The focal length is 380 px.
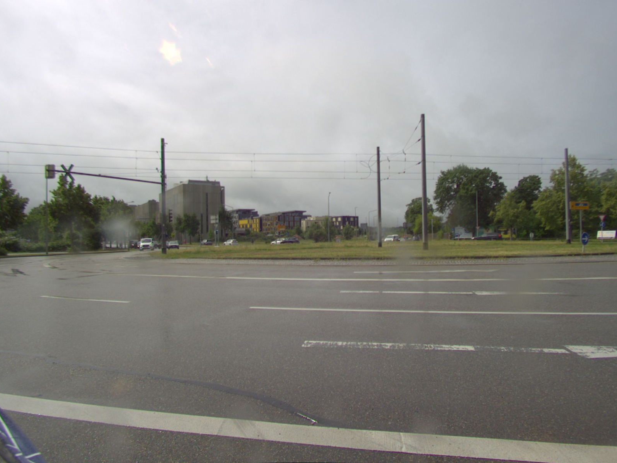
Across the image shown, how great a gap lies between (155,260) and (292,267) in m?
12.6

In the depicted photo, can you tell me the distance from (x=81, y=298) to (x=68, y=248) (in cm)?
6482

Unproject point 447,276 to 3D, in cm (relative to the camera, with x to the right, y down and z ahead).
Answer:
(418, 132, 1156)

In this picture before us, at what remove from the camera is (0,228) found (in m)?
43.3

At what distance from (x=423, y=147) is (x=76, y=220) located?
1932 inches

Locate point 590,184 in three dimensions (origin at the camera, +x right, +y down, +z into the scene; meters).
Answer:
(42.67, -6.90, 58.31)

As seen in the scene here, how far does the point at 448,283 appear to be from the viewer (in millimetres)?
10036

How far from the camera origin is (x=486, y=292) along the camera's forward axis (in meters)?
8.33

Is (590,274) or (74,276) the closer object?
(590,274)

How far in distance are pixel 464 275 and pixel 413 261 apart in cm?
497

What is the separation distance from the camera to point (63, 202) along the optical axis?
50604 mm

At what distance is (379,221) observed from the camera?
33.7 m

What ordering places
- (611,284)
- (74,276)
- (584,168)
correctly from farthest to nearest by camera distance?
(584,168) > (74,276) > (611,284)

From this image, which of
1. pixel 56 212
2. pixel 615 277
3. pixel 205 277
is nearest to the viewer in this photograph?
pixel 615 277

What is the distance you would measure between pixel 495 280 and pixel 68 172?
92.2ft

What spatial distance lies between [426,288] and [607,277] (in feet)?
17.6

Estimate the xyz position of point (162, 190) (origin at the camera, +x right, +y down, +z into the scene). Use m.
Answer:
(-11.17, -3.04, 29.35)

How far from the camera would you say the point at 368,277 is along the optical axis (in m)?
11.8

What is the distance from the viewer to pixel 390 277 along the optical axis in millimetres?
11686

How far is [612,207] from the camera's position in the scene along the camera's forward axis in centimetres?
5360

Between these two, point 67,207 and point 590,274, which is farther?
point 67,207

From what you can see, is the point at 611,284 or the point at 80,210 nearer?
the point at 611,284

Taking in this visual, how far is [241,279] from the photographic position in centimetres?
1202
